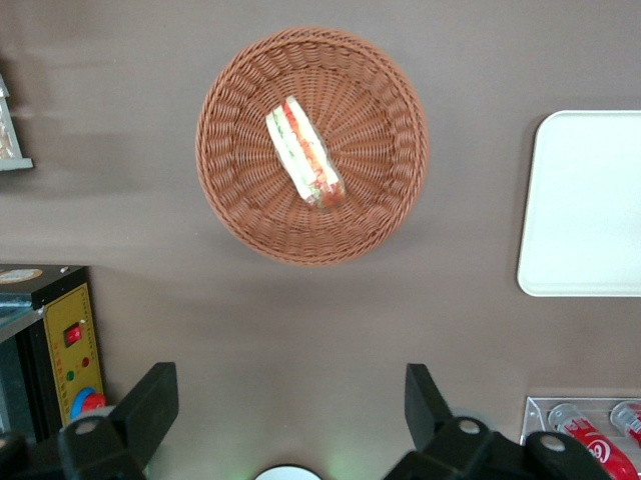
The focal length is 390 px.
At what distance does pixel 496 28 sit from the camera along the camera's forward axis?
49.7cm

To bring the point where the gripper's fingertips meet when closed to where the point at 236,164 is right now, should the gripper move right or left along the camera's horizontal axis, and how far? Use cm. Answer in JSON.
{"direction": "left", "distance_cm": 10.7}

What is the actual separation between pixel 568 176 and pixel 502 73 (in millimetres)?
172

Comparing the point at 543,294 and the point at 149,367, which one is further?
the point at 149,367

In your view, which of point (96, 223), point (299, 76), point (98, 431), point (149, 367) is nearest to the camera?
point (98, 431)

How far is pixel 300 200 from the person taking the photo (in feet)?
1.809

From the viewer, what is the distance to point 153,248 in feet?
1.900

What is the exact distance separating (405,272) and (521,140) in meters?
0.244

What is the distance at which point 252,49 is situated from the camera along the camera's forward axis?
1.515ft

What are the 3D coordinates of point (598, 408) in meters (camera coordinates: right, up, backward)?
(0.451, -0.268, -0.634)

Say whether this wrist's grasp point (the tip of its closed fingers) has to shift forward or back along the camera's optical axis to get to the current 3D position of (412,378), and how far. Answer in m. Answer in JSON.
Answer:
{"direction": "back", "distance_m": 0.028}

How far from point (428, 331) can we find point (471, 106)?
13.22 inches

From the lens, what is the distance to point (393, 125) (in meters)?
0.514

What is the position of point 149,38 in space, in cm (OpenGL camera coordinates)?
(-22.8, 27.2, -50.7)

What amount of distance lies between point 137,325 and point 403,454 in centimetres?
49.4

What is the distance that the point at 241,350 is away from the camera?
24.44 inches

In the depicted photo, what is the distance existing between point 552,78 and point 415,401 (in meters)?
0.543

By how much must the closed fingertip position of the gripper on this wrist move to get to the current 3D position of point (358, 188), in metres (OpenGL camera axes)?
(0.061, 0.131, -0.378)

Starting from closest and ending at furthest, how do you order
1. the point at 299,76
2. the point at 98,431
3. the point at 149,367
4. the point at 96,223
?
the point at 98,431 < the point at 299,76 < the point at 96,223 < the point at 149,367

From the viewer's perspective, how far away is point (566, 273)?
578mm

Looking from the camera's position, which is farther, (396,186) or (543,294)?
(543,294)

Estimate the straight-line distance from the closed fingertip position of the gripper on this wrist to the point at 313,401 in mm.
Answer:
522

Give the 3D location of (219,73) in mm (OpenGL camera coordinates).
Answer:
(-138, 230, -516)

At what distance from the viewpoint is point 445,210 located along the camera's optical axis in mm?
558

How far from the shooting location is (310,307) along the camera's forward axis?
0.600 meters

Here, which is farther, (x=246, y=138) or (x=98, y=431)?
(x=246, y=138)
